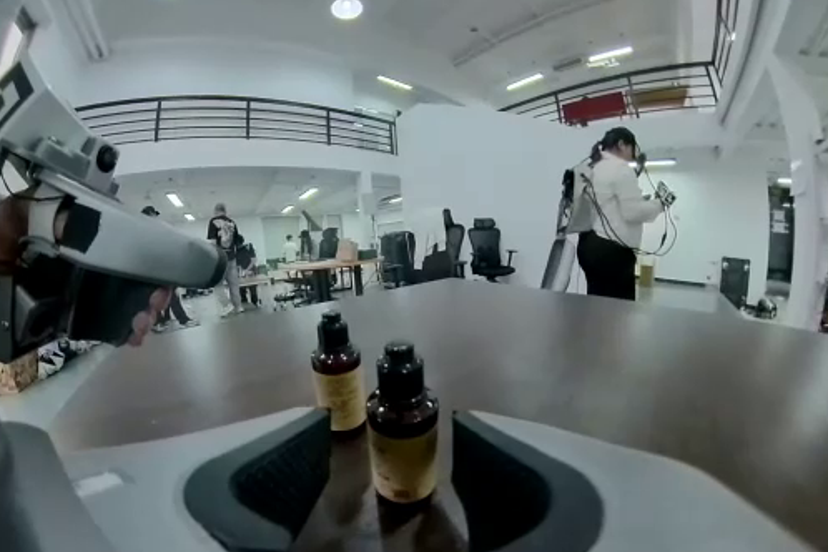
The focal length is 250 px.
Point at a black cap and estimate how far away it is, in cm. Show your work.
Location: (333, 336)
Edge pixels: (333, 310), (333, 351)
Size in pixels = 351 - 310 = 41 px
Physical size ≈ 2.4 cm
Distance = focal length × physical size / size in pixels = 250 × 2.4 / 41 = 14.6 cm
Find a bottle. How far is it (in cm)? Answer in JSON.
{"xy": [399, 409], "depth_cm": 9.3}
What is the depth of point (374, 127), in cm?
464.3
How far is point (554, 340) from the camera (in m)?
0.263
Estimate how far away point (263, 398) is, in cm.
18.7
